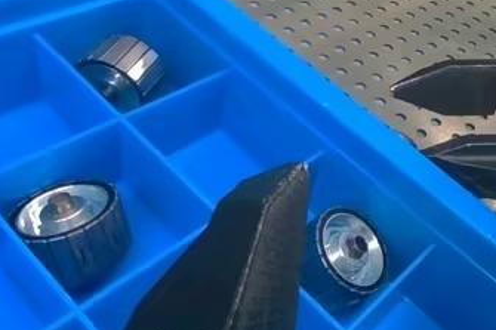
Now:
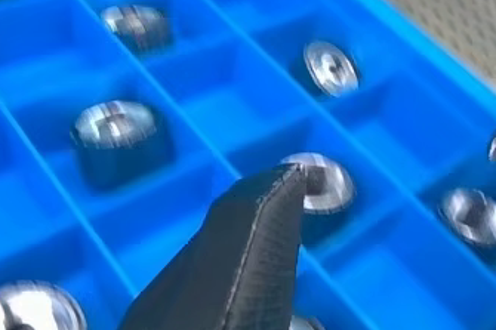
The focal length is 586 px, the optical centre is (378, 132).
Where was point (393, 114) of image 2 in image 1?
[436, 300]
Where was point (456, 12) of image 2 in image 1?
hidden
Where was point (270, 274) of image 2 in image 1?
on the gripper
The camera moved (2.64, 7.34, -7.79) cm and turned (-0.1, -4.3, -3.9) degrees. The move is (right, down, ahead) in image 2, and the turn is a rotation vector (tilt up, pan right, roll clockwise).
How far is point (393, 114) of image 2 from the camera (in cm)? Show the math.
In image 1: (436, 300)
Lens distortion: small
With the camera's turn undone = (436, 300) rotated by (0.1, 4.3, 3.9) degrees = (469, 306)
Parallax in y = 306 − 114 = 192 px
Pixels from centre = 306 − 132 = 174 px
Depth = (focal length × move down − pixels from centre × move ahead) / parallax = (586 × 7.34 − 174 × (-7.79)) / 192 = (4301.24 − (-1355.46)) / 192 = 5656.7 / 192 = 29.5 cm
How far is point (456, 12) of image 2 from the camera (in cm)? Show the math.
In image 1: hidden, so can't triangulate
Depth by eye ≈ 42.0 cm
